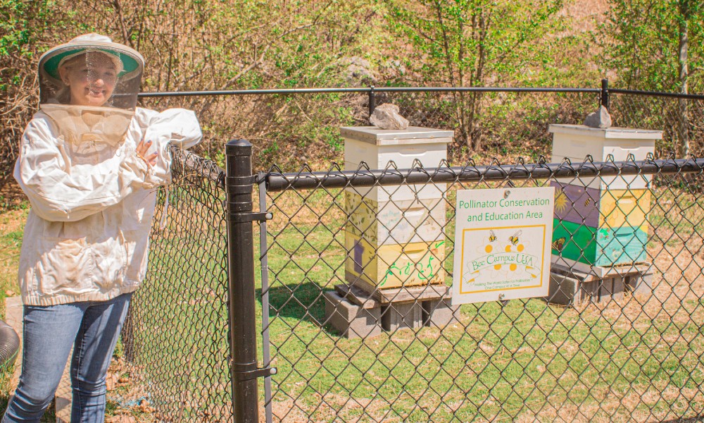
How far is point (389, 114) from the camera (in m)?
4.578
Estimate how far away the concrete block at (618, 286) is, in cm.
506.2
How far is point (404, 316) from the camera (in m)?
4.391
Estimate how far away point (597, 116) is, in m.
4.848
